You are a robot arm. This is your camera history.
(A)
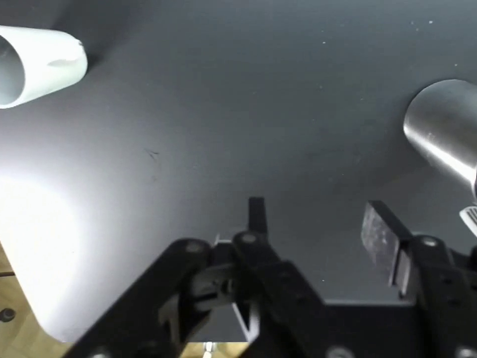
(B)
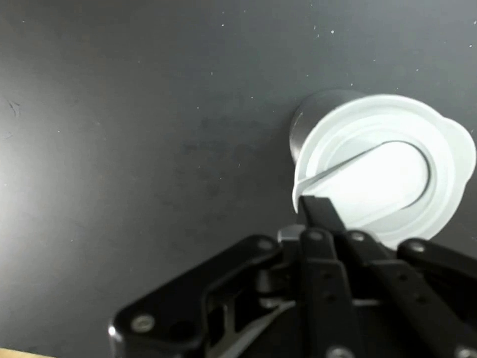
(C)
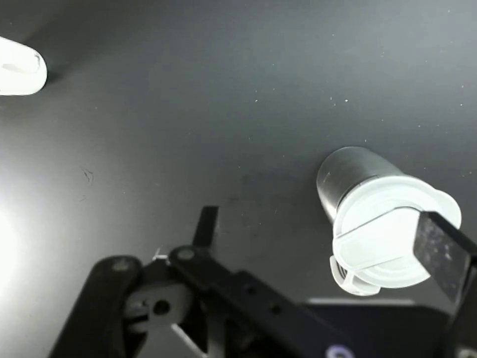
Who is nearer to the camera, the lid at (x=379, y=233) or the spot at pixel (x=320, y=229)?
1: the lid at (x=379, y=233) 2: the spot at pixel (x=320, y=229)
1: the lid at (x=379, y=233)
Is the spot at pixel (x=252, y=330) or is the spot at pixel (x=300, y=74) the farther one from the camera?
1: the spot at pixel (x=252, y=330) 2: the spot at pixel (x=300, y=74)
2: the spot at pixel (x=300, y=74)
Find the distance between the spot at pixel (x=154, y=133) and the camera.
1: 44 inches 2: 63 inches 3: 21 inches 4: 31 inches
3: 21 inches
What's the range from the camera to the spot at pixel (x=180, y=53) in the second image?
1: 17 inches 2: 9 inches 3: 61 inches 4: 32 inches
1: 17 inches
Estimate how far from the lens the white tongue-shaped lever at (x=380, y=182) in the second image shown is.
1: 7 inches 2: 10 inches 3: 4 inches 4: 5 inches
1: 7 inches
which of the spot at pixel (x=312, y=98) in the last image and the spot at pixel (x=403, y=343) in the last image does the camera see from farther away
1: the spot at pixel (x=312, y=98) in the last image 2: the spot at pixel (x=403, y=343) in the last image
1: the spot at pixel (x=312, y=98) in the last image
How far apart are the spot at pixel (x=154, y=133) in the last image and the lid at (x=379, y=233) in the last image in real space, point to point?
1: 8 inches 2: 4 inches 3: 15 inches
3: 15 inches
